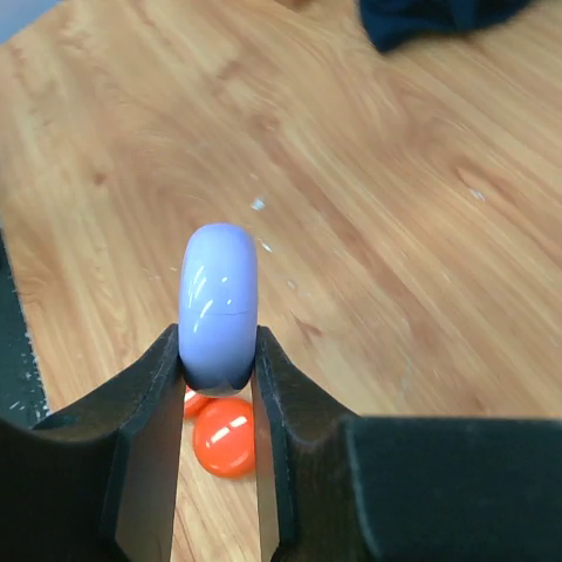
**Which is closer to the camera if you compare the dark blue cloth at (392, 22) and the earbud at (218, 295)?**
The earbud.

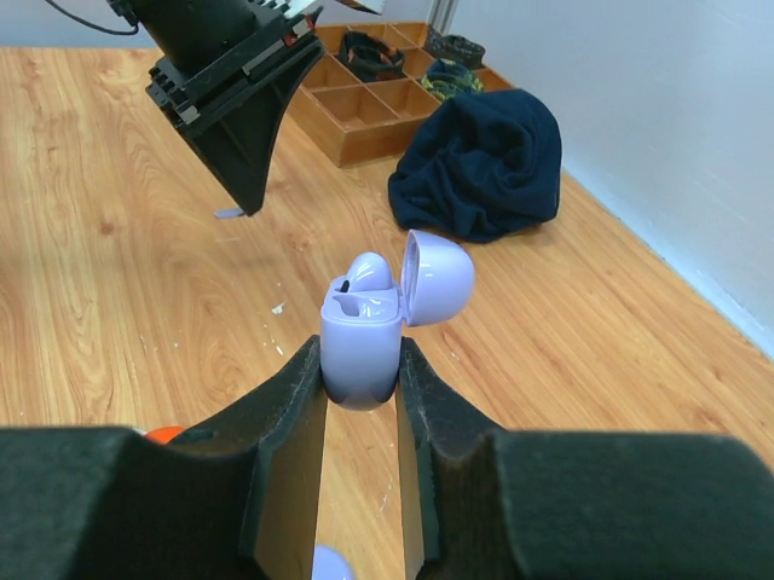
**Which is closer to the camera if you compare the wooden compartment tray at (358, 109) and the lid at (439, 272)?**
The lid.

